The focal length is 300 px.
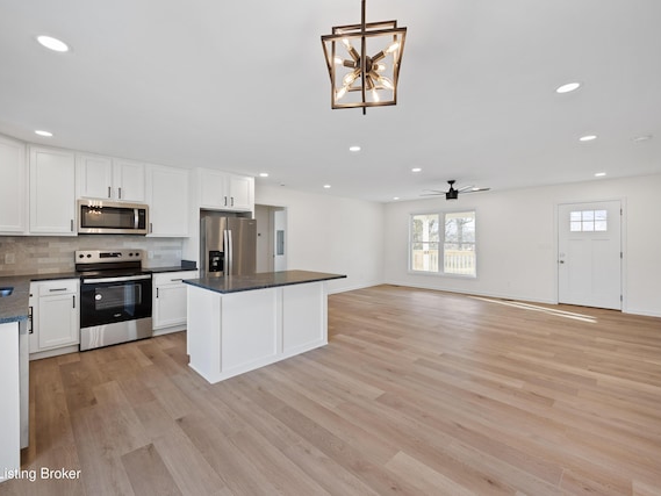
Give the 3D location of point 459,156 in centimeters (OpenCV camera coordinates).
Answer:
(169, -121, 401)

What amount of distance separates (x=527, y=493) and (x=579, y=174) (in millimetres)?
5414

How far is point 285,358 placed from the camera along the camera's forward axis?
3.33 metres

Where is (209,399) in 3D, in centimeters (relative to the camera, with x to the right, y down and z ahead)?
(-102, 126, 247)

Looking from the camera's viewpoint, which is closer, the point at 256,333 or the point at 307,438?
the point at 307,438

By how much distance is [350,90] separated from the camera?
1443mm

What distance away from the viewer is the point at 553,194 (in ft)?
20.5

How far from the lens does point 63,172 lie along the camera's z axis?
3486 millimetres

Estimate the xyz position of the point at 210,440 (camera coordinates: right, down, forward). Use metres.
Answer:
(-0.80, 1.28, 1.96)

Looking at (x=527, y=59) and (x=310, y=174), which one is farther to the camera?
(x=310, y=174)

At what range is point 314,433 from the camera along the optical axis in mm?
2060

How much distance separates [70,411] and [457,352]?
12.3ft

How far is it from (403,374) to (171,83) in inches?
125

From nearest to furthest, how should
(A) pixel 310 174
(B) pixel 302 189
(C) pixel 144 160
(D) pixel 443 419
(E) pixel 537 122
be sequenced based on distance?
(D) pixel 443 419 < (E) pixel 537 122 < (C) pixel 144 160 < (A) pixel 310 174 < (B) pixel 302 189

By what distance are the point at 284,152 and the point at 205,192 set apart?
1523 mm

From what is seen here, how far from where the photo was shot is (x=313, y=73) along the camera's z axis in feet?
6.62

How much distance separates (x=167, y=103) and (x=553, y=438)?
3.78 metres

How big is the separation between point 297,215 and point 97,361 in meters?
4.40

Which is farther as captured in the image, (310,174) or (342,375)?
(310,174)

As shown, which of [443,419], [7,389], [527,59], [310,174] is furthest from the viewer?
[310,174]

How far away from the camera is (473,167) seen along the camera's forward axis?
183 inches

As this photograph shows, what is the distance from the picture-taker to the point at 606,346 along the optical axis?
12.5 feet

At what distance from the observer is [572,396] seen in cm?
261
